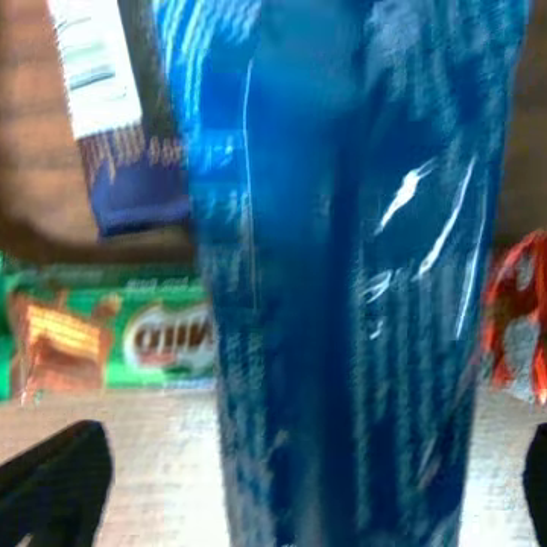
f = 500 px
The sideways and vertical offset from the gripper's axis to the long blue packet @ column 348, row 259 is 1 centimetre to the right and 5 centimetres up.
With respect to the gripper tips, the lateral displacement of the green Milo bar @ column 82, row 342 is 5 centimetres to the left.
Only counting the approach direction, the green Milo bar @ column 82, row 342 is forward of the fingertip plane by 2 centimetres.
